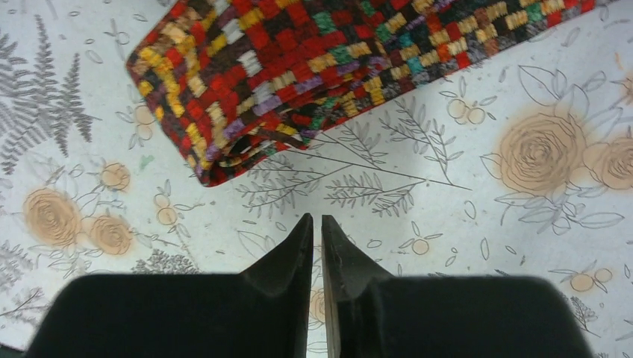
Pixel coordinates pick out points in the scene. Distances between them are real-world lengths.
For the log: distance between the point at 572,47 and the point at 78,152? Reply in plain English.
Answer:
They're about 272 mm apart.
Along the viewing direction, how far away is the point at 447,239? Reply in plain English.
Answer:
Looks like 179 mm.
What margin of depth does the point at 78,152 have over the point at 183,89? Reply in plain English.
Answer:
Roughly 69 mm.
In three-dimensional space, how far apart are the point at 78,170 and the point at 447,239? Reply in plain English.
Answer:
About 223 mm, straight-line.
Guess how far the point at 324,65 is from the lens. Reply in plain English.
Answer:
I'd say 108 mm.
